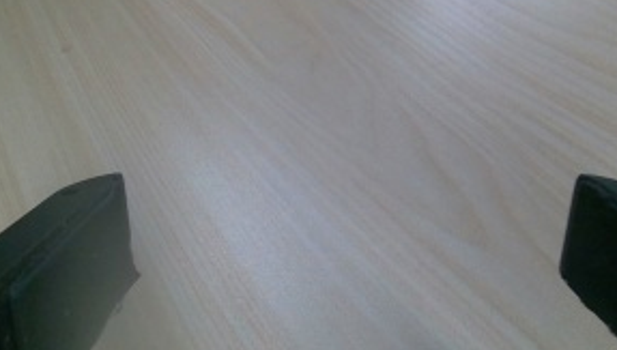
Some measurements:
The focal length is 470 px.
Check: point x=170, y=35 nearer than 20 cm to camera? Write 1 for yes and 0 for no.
0
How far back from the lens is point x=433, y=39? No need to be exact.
23 cm
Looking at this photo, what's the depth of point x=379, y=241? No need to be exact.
17 cm
